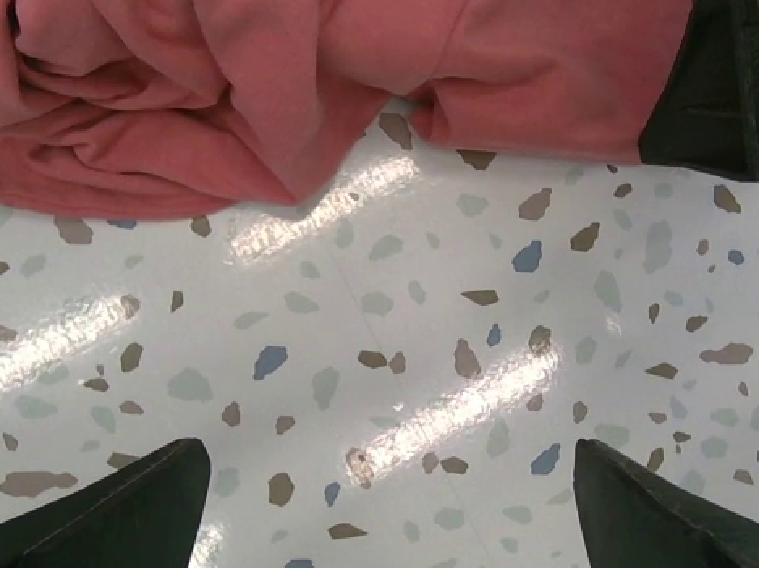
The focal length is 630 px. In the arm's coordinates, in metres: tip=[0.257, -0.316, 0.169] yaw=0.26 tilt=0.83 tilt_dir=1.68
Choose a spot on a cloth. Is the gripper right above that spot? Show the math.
Cloth: at (73, 84)
Where the gripper would land: (349, 390)
Error right in the image: about -0.107 m
Error up in the image: about 0.120 m
Image right, in the arm's axes = (cos(yaw), sin(yaw)) = (cos(0.26), sin(0.26)) = (0.966, 0.257)
Image up, in the arm's axes = (-sin(yaw), cos(yaw)) = (-0.257, 0.966)
Move = error right * image right + error up * image up = -0.107 * (0.966, 0.257) + 0.120 * (-0.257, 0.966) = (-0.134, 0.088) m
New position = tip + move = (0.257, -0.316) + (-0.134, 0.088) = (0.123, -0.228) m
Length of the move = sqrt((-0.134)^2 + 0.088^2) = 0.160 m
Lined up (within 0.02 m)? 0.160 >= 0.02, so no
